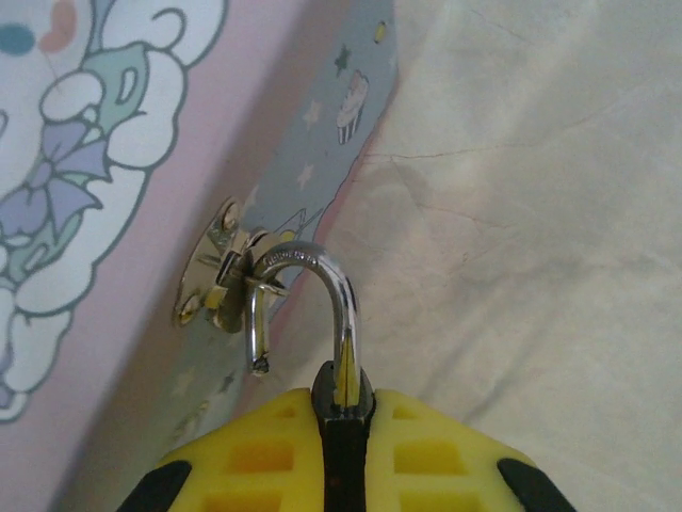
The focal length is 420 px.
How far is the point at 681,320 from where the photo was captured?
0.365 feet

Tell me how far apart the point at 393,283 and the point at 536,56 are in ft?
0.28

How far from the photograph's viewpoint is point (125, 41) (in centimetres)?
6.2

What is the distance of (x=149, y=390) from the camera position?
0.06m

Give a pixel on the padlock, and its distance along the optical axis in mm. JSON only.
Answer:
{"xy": [341, 432], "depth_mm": 72}

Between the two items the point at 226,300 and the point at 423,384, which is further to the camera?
the point at 423,384

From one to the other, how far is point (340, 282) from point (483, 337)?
0.203 ft

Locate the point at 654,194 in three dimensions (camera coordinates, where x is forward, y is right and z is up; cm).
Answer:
(11.8, 9.1, 1.8)

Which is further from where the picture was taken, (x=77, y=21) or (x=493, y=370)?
(x=493, y=370)

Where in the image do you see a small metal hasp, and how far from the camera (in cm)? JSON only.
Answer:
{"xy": [211, 280], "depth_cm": 6.8}

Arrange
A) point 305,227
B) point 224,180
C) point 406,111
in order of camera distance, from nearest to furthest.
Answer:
point 224,180 → point 305,227 → point 406,111

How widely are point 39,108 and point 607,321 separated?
0.448ft

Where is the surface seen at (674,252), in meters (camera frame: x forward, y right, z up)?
(0.115, 0.093, 0.001)

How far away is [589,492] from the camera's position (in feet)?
0.35

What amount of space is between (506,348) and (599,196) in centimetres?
5.2

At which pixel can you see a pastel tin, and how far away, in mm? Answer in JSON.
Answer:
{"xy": [129, 204], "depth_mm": 58}

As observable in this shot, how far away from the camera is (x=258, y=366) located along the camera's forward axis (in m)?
0.09

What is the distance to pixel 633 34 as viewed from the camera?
0.13 m

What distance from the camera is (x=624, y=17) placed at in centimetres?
12.9

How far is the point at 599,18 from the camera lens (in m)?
0.13
